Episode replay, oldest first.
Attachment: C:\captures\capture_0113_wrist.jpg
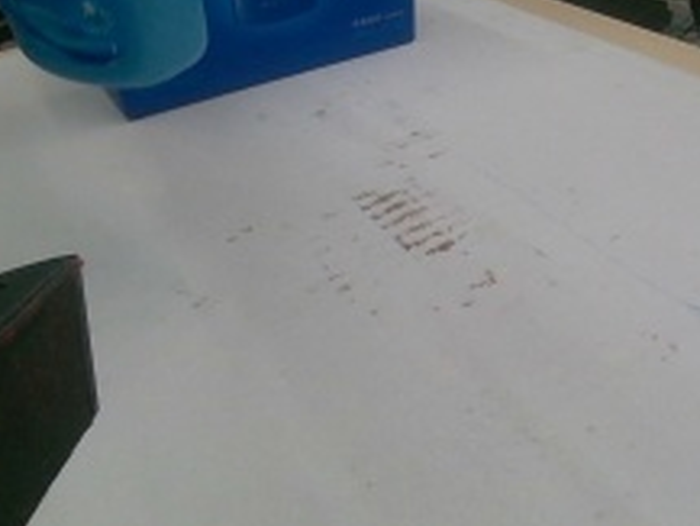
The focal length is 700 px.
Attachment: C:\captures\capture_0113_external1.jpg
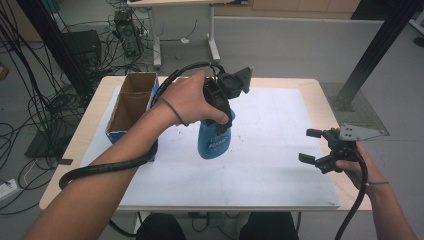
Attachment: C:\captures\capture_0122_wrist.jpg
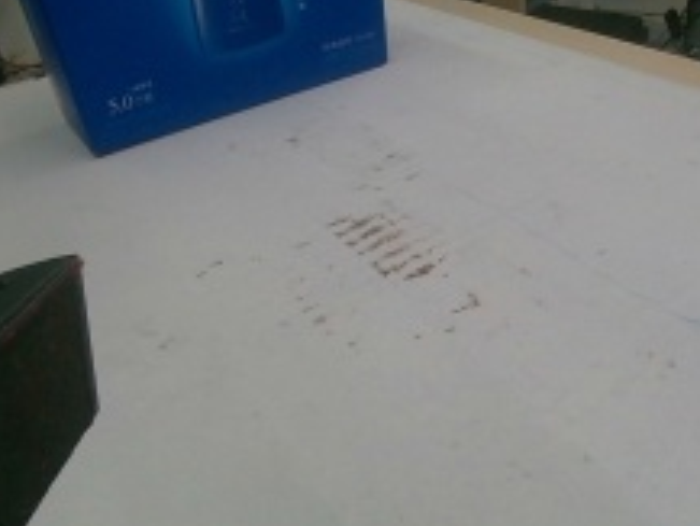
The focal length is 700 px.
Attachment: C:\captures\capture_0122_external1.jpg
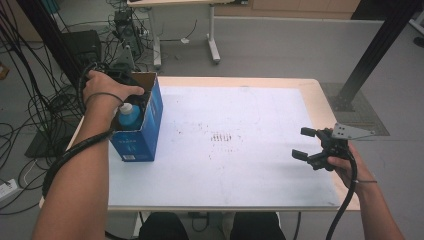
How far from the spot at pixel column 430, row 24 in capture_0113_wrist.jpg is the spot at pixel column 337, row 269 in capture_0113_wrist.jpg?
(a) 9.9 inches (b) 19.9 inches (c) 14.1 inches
c
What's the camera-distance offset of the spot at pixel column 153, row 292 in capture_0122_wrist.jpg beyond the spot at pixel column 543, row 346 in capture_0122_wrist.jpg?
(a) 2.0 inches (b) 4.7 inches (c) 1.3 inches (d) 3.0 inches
d
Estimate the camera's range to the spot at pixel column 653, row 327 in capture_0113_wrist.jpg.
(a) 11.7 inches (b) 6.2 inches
a
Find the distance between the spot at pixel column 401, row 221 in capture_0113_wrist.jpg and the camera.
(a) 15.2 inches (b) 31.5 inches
a
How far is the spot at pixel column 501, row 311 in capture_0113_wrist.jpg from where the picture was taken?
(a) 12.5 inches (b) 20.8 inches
a
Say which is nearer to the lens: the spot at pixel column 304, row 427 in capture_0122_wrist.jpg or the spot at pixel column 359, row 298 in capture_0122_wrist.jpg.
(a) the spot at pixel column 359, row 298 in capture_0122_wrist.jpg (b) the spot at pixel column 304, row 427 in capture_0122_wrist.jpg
b
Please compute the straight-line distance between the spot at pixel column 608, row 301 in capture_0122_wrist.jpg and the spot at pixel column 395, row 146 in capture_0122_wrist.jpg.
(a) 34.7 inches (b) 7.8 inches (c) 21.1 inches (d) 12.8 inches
b
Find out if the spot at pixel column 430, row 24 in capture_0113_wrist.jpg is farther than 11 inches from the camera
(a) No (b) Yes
b
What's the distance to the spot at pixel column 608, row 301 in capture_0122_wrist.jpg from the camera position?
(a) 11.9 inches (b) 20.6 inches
a
